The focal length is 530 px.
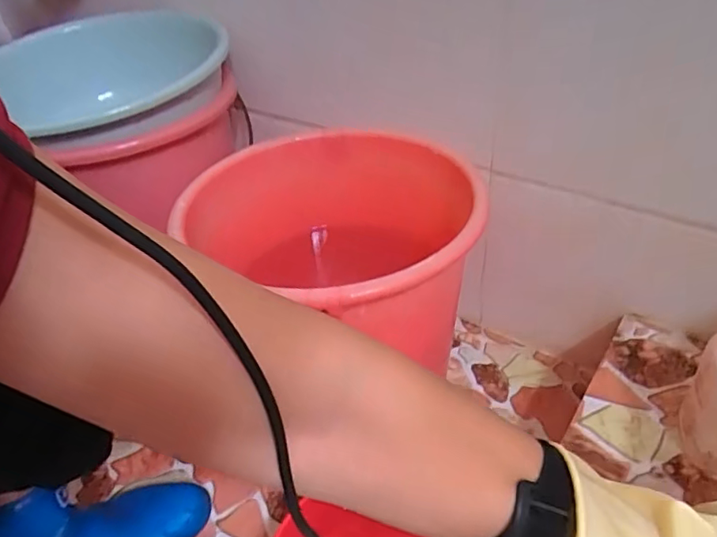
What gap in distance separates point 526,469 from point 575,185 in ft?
1.431

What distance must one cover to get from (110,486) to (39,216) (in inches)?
24.48

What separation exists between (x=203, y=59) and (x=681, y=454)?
2.475 ft

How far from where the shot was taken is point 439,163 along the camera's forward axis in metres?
0.628

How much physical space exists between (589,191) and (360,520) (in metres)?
0.457

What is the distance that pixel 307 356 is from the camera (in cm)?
24.0

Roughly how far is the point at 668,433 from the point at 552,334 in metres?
0.260

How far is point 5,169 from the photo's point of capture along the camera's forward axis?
17.4cm

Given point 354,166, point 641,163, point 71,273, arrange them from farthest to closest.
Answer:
point 354,166, point 641,163, point 71,273

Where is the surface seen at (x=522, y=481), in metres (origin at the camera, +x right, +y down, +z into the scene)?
(0.081, 0.105, 0.259)

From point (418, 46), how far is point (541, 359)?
1.604 ft

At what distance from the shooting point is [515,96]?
0.517m

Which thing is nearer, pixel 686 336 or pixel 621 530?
pixel 621 530

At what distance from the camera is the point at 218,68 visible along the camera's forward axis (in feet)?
2.492

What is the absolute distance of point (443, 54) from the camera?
1.712 feet

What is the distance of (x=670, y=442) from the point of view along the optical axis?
0.521 metres

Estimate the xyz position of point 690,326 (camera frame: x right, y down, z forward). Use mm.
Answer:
(409, 72, 634)

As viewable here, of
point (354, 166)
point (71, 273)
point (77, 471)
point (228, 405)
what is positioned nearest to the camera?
point (71, 273)

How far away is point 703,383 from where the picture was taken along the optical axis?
46.9 centimetres

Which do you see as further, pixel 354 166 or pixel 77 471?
pixel 354 166

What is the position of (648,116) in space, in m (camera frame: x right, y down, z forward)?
(0.258, -0.135, 0.460)

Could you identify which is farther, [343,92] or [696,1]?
[343,92]

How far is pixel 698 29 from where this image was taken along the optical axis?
33.8cm
